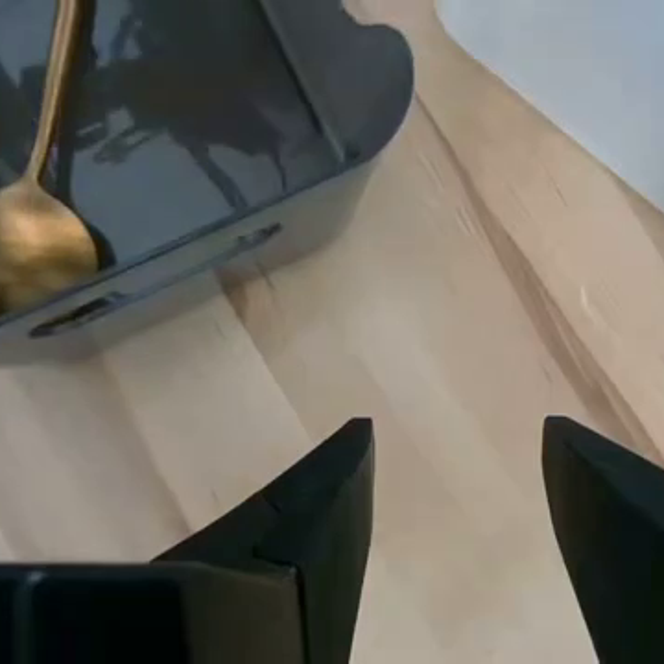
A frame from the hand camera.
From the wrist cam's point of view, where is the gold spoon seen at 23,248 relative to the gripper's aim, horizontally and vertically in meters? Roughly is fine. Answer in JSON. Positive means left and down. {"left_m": 0.12, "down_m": -0.02}
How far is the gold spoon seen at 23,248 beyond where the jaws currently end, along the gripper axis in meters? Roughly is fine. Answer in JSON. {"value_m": 0.07}
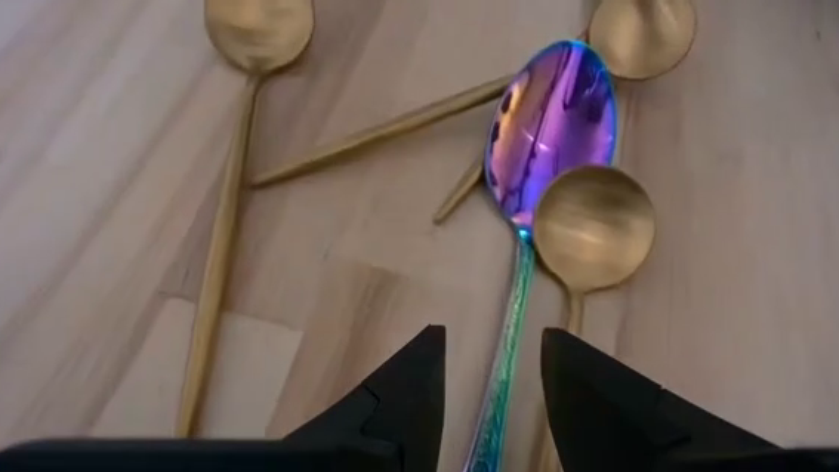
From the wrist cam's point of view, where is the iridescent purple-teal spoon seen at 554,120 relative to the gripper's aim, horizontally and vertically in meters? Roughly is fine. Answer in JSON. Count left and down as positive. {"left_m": -0.02, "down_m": -0.05}
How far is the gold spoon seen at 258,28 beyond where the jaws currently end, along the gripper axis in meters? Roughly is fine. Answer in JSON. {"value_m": 0.10}
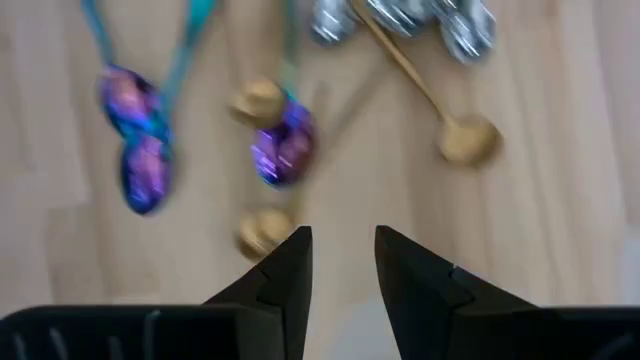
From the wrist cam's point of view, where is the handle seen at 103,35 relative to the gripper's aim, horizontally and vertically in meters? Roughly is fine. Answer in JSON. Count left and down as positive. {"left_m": 0.18, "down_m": -0.08}
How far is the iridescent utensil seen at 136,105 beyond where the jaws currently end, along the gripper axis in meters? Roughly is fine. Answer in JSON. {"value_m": 0.15}
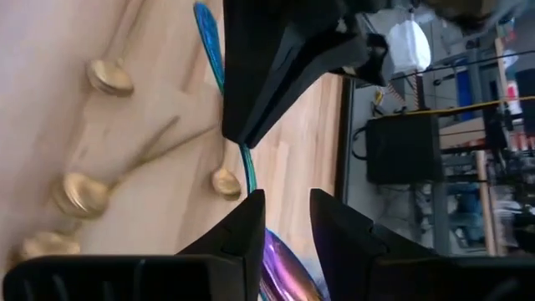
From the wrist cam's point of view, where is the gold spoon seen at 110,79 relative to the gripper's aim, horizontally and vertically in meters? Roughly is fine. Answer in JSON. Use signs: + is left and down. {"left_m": 0.14, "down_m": -0.03}
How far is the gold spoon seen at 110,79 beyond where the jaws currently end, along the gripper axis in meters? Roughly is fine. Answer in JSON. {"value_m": 0.14}
